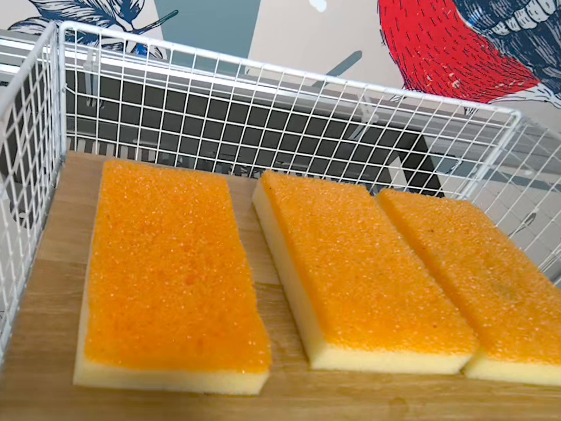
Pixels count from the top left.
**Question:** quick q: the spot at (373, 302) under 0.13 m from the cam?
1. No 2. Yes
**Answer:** 1

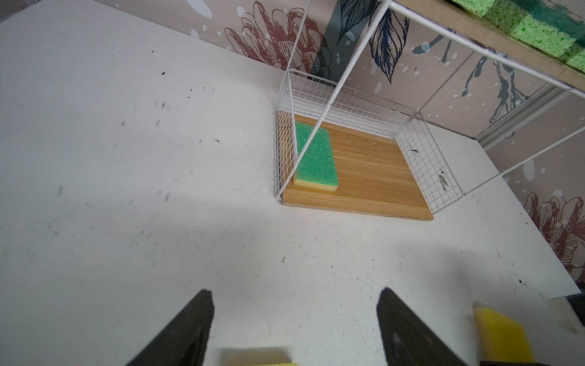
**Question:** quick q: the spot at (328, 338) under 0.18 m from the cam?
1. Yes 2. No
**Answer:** 2

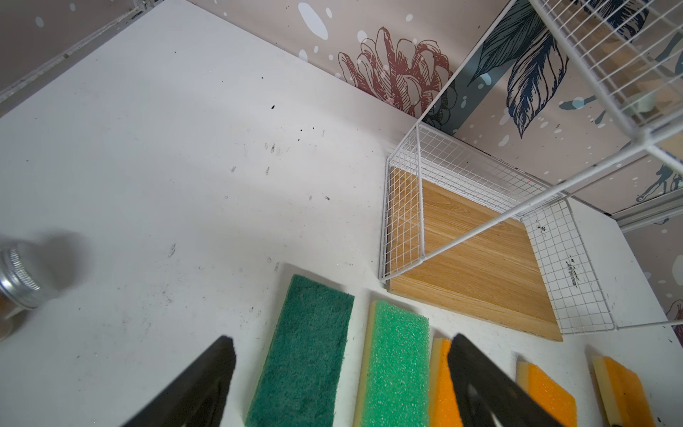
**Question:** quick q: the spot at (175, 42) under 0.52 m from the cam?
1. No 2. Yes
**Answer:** 2

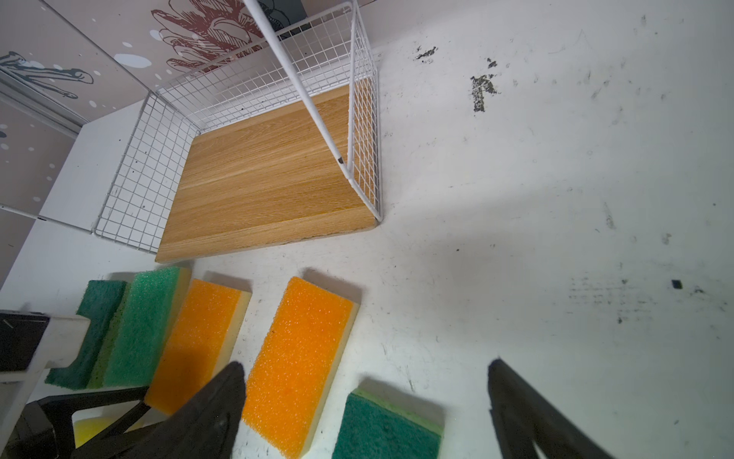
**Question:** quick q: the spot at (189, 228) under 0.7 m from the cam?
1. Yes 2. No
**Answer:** 1

